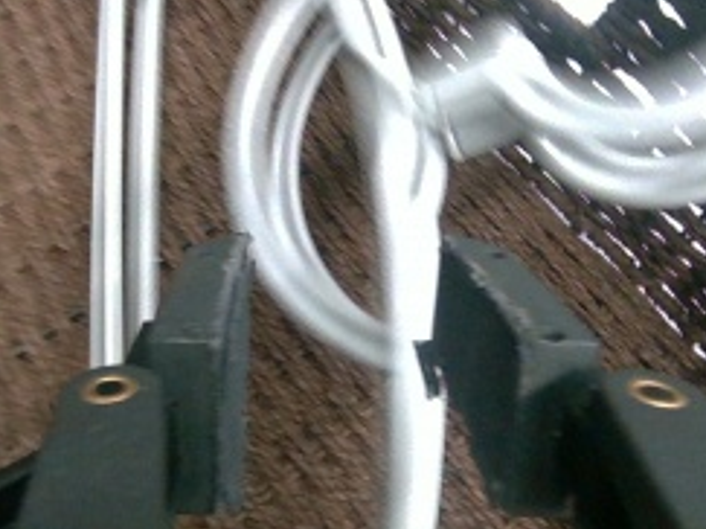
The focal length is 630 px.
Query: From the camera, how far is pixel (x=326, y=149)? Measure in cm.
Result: Somewhere near 24.1 cm.
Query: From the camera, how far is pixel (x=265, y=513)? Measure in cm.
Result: Somewhere near 19.5 cm.
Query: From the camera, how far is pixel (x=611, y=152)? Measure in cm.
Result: Somewhere near 14.2 cm.
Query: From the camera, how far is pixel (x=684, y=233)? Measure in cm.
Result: Somewhere near 20.8 cm.
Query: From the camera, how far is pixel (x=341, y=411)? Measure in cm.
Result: Somewhere near 20.9 cm.
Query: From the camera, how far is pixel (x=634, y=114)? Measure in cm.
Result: Somewhere near 13.8 cm.
